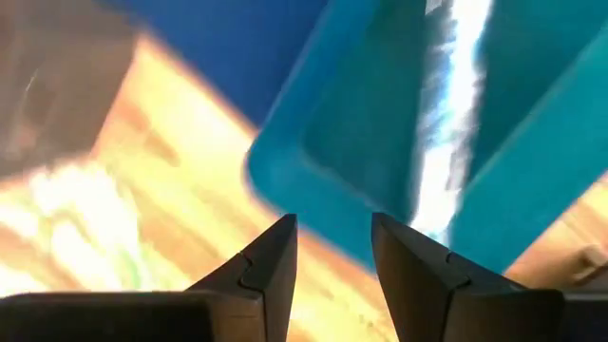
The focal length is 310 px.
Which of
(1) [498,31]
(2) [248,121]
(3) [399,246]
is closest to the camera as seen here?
(3) [399,246]

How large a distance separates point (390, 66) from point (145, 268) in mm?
256

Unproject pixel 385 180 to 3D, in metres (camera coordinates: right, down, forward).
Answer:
(0.050, 0.006, 0.202)

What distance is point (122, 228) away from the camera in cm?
26.1

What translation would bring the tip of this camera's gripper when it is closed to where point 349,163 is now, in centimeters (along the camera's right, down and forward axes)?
(1.6, -2.3, 9.5)

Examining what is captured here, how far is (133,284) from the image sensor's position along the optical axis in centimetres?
27.6

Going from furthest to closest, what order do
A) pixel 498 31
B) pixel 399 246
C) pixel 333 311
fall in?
1. pixel 333 311
2. pixel 498 31
3. pixel 399 246

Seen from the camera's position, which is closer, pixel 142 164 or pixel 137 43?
pixel 137 43

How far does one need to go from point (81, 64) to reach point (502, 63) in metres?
0.284

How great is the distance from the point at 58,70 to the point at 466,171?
0.302 m

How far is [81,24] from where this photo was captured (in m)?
0.217

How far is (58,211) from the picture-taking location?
0.272 metres

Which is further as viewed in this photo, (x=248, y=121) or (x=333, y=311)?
(x=333, y=311)

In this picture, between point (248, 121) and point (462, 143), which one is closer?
point (462, 143)

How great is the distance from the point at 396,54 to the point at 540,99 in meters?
0.083

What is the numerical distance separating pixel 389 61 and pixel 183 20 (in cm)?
13.5

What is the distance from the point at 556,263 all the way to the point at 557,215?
0.108 feet

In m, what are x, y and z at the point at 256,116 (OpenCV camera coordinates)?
(-0.035, -0.037, 0.209)

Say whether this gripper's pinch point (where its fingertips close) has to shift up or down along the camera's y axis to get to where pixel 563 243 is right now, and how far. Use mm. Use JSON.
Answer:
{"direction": "down", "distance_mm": 26}

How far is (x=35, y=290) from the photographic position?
0.306 metres

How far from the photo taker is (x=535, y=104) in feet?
0.565

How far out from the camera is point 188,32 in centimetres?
20.3

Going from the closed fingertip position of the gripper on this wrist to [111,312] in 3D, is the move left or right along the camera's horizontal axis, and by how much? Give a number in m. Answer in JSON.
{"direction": "left", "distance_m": 0.033}

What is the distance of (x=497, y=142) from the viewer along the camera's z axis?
182mm

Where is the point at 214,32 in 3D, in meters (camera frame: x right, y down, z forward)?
(-0.062, -0.090, 0.199)

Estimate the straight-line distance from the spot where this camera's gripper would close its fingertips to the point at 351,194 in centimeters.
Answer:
10.2

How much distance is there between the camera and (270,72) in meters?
0.198
